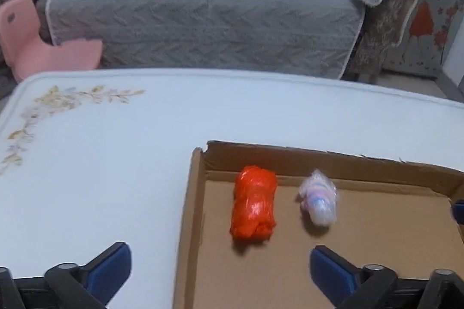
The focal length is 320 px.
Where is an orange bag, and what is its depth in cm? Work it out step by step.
Position in the image: (253, 222)
Opposite edges: (234, 202), (273, 205)
Size in the image = sqrt((273 - 234)^2 + (205 - 202)^2) = 39 px
Real size: about 3.4 cm
Distance = focal length * real size / size in the image = 320 * 3.4 / 39 = 27.9 cm
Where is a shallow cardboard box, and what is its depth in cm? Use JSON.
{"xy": [396, 221], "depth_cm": 30.6}
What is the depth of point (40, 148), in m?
0.345
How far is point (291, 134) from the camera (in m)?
0.388
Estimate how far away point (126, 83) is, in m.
0.433
